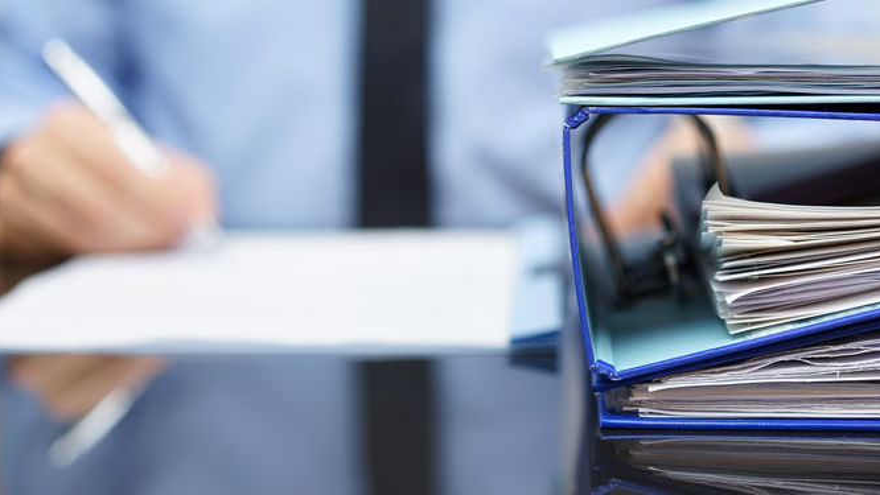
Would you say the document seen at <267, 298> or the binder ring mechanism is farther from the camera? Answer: The document, I'd say.
